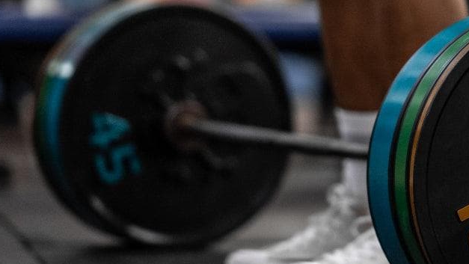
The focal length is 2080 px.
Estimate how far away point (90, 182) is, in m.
3.753
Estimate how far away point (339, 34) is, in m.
3.396
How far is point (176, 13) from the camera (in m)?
3.859
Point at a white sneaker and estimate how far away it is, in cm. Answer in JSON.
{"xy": [304, 240], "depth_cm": 343.2}
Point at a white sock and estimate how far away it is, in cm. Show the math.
Position in the image: (357, 134)
Endpoints: (354, 111), (355, 198)
Size in the image = √((355 − 354)² + (198 − 111)²) = 87 px
Physical size ≈ 14.3 cm
Distance from the camera = focal length × physical size / size in the image = 2080 × 14.3 / 87 = 341.9 cm
